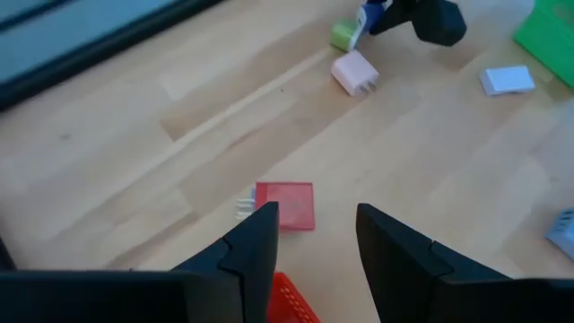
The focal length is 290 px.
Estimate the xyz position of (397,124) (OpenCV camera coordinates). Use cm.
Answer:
(13.9, -5.2, 37.3)

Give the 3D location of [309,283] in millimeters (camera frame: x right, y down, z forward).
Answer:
(21, 124, 301)

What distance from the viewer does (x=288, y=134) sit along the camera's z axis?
0.35 m

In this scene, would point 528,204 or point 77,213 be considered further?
point 528,204

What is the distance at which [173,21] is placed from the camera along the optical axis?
38.8 cm

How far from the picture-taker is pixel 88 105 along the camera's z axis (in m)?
0.34

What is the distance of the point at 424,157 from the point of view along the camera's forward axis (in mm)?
361

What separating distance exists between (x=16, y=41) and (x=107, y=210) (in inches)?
10.90

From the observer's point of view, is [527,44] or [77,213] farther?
[527,44]

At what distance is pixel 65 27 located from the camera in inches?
15.39

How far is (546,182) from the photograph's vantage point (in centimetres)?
36.5

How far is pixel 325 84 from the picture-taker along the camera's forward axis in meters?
0.38

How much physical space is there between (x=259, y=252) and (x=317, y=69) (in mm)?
354

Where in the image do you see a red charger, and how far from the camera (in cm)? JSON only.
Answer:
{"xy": [286, 205], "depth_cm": 27.1}

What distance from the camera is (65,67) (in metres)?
0.34

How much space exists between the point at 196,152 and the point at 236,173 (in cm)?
5.3

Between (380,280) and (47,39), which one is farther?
(47,39)

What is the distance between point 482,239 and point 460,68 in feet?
0.78
